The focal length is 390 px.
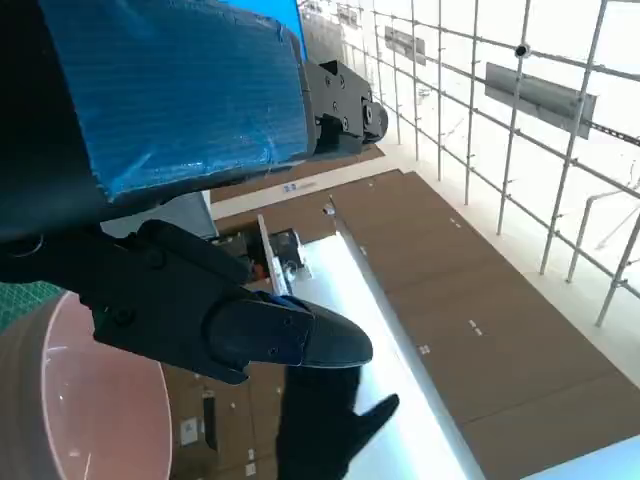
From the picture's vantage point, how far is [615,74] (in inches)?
95.05

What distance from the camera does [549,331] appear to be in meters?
2.381

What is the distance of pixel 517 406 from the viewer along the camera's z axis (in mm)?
2066

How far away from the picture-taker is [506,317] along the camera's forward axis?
2.505 meters

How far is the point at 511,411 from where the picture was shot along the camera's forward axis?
204.9 centimetres

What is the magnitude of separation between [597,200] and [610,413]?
4.971 feet

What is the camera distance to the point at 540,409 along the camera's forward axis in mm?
2035

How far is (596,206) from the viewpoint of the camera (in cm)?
280.2

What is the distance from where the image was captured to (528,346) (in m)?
2.325

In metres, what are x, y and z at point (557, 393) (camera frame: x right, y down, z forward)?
(1.282, 0.811, 2.085)

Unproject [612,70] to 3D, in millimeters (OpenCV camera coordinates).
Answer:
(1835, -1075, 2426)

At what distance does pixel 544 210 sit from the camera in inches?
127.95

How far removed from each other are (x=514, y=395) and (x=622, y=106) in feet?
6.260

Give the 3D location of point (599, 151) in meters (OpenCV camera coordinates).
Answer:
(1.928, -0.626, 2.666)
